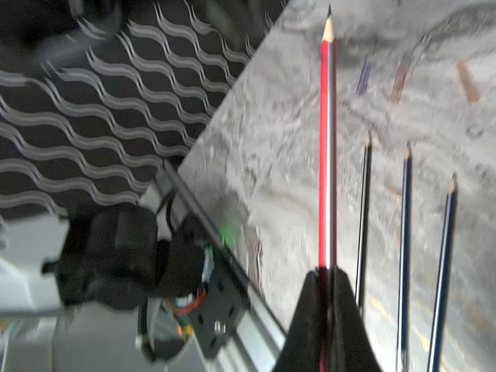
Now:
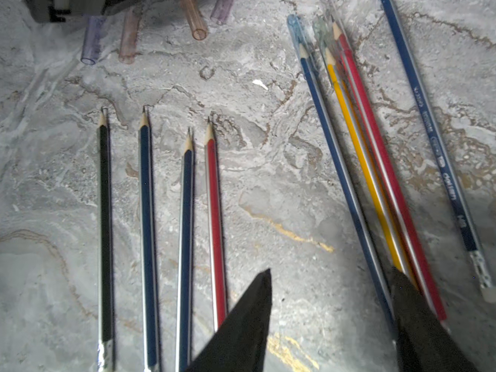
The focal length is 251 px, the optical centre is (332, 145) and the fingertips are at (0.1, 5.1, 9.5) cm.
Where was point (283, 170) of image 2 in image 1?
out of view
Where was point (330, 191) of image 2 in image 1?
out of view
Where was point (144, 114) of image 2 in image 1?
[408, 148]
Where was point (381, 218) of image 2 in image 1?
out of view
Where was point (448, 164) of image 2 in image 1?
out of view
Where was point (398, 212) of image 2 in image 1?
out of view
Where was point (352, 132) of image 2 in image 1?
out of view
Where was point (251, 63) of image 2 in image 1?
out of view
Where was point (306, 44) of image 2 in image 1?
out of view
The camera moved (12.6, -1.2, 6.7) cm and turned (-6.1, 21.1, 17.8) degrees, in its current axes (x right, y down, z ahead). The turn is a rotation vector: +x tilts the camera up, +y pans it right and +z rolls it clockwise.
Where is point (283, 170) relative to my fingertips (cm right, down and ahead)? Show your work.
Same point in image 1: out of view, so can't triangulate
Depth by eye ≈ 15.7 cm
Right of the camera = (x − centre x) × depth / focal length = (283 − 332) × 15.7 / 251 = -3.1 cm
Down from the camera = (y − centre y) × depth / focal length = (170 − 145) × 15.7 / 251 = 1.6 cm
From the fingertips = (right, down, depth) − fingertips = (-3.1, 1.6, 15.7) − (0.1, 5.1, 9.5) = (-3.2, -3.5, 6.2) cm
Between the fingers? no
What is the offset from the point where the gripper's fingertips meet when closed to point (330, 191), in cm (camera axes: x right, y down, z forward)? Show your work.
Same point in image 1: out of view, so can't triangulate
Depth by eye ≈ 14.5 cm
Right of the camera ≈ -0.2 cm
Down from the camera ≈ 2.5 cm
From the fingertips = (right, down, depth) − fingertips = (-0.2, 2.5, 14.5) − (0.1, 5.1, 9.5) = (-0.3, -2.6, 5.0) cm
Between the fingers? no
